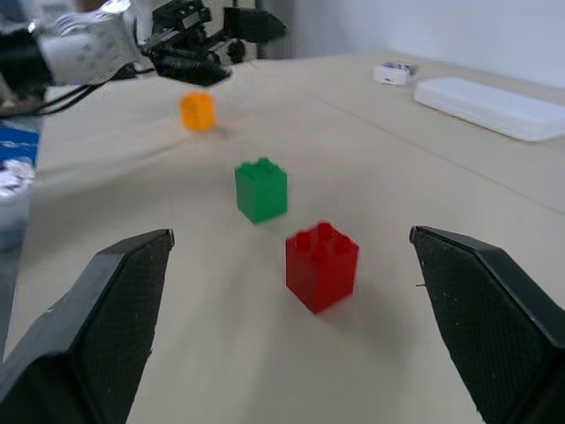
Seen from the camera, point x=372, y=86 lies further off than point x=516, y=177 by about two hundred eighty-three millimetres.
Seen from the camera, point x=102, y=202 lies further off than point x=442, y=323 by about two hundred twenty-one millimetres.
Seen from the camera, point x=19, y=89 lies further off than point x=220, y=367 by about one hundred forty millimetres.
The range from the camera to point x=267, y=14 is three hundred forty-eight millimetres.
